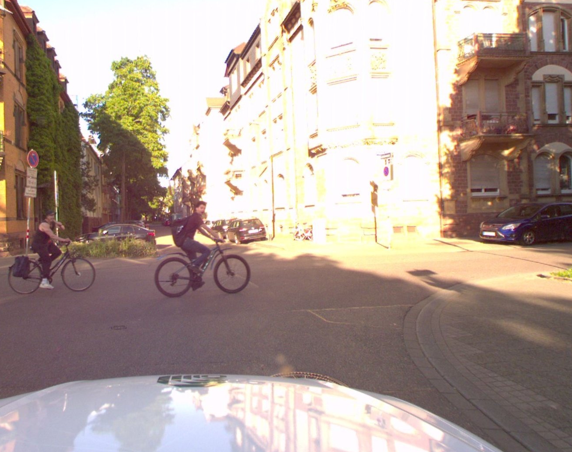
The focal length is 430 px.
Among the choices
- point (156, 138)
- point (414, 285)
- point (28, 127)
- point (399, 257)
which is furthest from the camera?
point (156, 138)

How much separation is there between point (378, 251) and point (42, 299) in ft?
41.4

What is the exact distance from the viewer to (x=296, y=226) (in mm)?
25246

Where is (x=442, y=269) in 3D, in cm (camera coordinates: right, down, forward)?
(353, 102, 1135)

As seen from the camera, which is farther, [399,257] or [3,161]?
[3,161]

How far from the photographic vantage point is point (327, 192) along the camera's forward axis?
2153cm

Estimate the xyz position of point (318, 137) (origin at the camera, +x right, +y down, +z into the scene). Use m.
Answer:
(1.34, -4.28, 21.44)

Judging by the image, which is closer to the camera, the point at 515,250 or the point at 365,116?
the point at 515,250

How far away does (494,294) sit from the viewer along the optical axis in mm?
8299

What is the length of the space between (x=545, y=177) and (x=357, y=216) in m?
9.92

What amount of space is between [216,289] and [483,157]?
60.3 feet

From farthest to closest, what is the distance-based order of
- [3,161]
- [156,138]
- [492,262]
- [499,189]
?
[156,138], [499,189], [3,161], [492,262]

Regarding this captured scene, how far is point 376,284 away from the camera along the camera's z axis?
947 cm

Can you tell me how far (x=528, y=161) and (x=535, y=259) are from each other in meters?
11.4

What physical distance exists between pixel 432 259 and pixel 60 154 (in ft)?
76.7

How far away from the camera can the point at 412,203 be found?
21435 millimetres

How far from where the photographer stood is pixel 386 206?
821 inches

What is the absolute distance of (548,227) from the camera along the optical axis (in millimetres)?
19077

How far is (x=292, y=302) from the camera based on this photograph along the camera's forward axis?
751 centimetres

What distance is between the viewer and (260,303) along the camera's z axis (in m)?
7.38

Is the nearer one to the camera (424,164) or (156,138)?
(424,164)

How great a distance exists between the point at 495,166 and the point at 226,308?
19.6 metres

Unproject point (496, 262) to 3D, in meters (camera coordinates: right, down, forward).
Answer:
(5.22, 0.91, 12.72)
